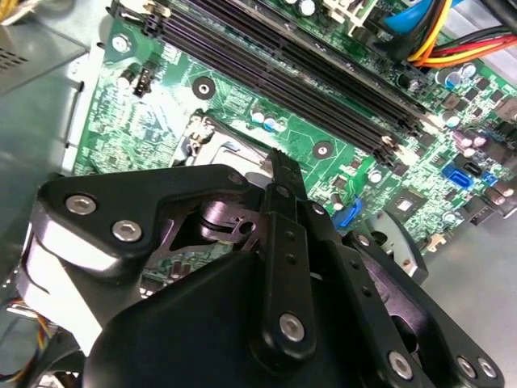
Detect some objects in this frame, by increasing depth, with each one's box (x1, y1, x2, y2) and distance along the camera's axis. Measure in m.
yellow cable: [408, 0, 452, 61], 0.110 m
red cable: [432, 36, 515, 57], 0.115 m
yellow cable: [425, 44, 500, 64], 0.124 m
black ram slot: [162, 12, 392, 165], 0.146 m
black ram slot: [187, 0, 418, 135], 0.155 m
black chip: [419, 133, 436, 147], 0.165 m
black chip: [477, 78, 490, 91], 0.166 m
black chip: [464, 88, 479, 101], 0.169 m
black chip: [490, 90, 504, 103], 0.169 m
black chip: [455, 99, 469, 112], 0.172 m
silver capacitor: [452, 131, 473, 148], 0.174 m
black chip: [393, 163, 410, 177], 0.175 m
green motherboard: [74, 0, 517, 278], 0.177 m
black chip: [432, 155, 447, 167], 0.192 m
black chip: [332, 176, 347, 189], 0.199 m
black chip: [385, 188, 428, 223], 0.209 m

